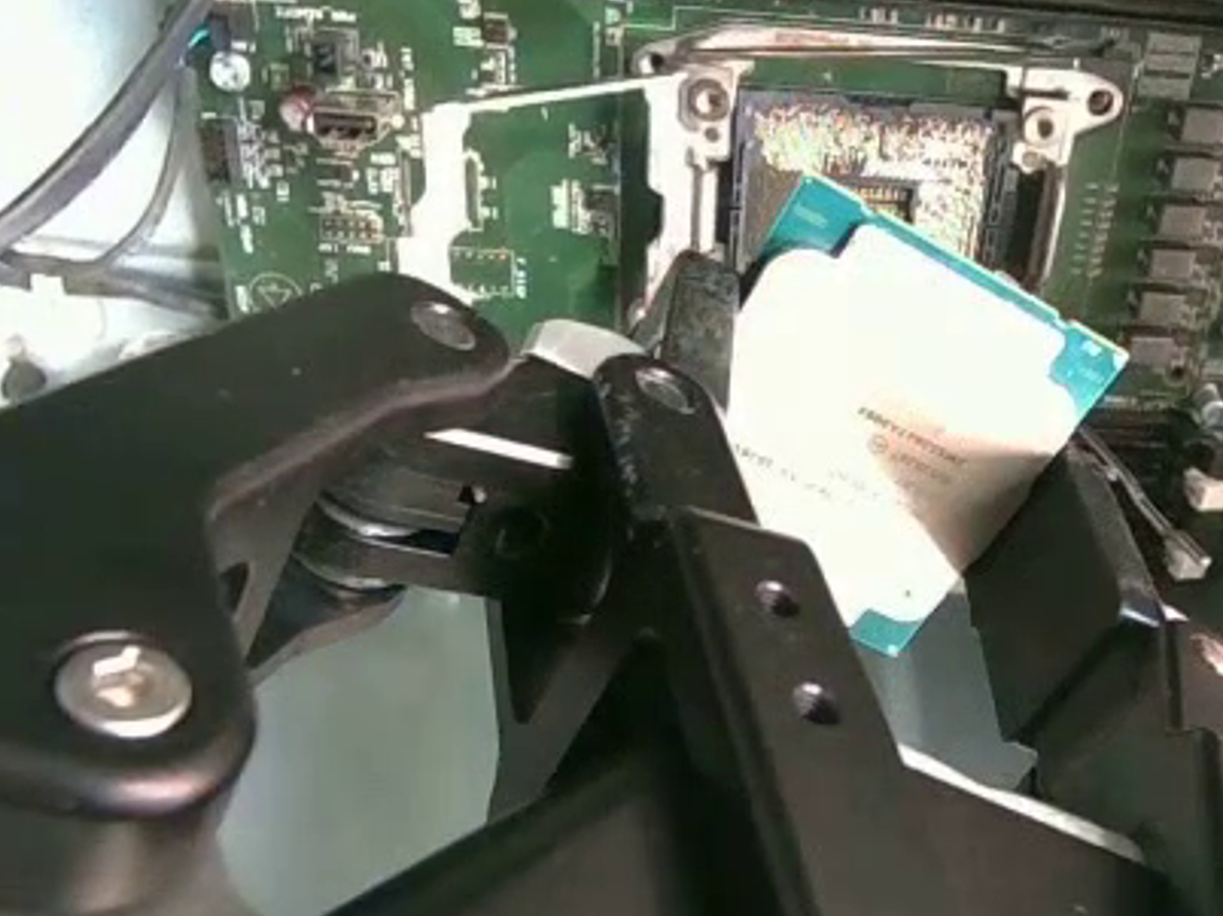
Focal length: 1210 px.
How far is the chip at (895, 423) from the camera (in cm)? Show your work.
Real size ≈ 4.1 cm
Opposite edges: (739, 307), (1012, 511)
Apparent size = sqrt((1012 - 739)^2 + (511 - 307)^2) = 341 px
Distance from the camera = focal length * real size / apparent size = 1210 * 4.1 / 341 = 14.5 cm
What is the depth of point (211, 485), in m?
0.08
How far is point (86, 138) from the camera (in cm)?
20.7
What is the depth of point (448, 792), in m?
0.23
